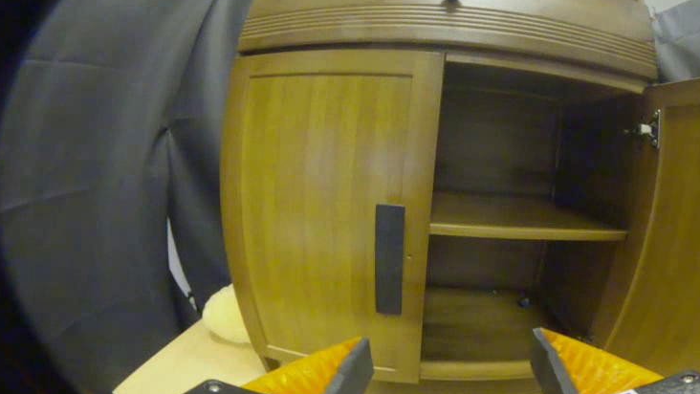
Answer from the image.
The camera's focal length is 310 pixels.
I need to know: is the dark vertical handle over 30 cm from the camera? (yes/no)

no

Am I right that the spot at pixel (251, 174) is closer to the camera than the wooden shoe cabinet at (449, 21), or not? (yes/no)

no

